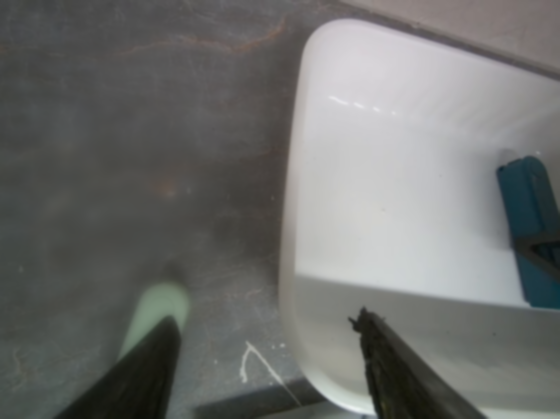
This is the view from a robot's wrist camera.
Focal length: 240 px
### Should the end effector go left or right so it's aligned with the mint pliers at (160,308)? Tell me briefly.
For the mint pliers at (160,308), it's left.

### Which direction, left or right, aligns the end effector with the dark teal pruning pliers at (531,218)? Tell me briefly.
From what I can see, right.

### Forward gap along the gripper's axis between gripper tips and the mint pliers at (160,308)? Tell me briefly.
42 mm ahead.

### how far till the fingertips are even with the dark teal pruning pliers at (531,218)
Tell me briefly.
132 mm more.

